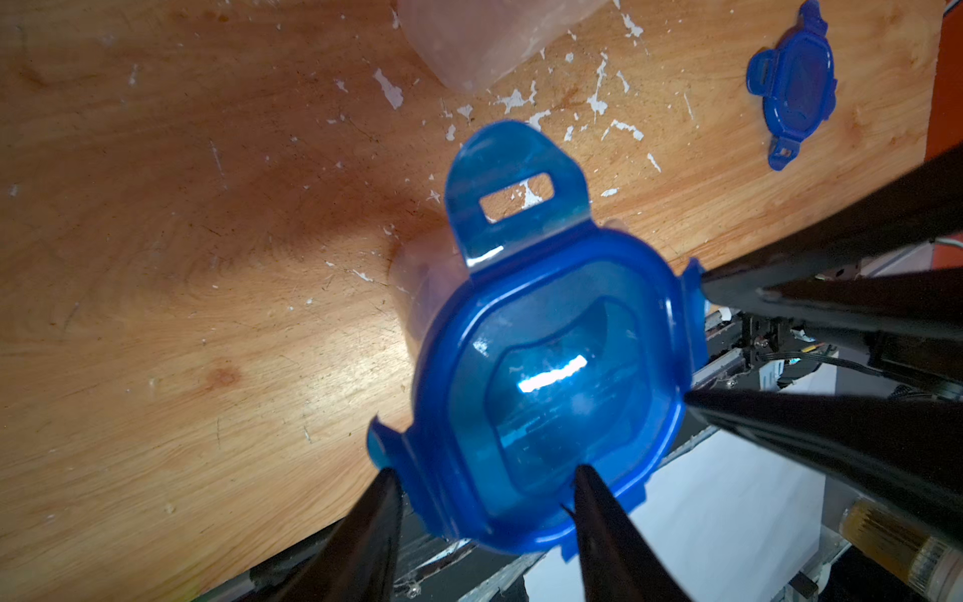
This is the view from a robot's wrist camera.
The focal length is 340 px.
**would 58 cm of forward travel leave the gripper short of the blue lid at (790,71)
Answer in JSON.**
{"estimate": false}

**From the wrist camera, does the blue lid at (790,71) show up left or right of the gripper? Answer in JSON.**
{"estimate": "right"}

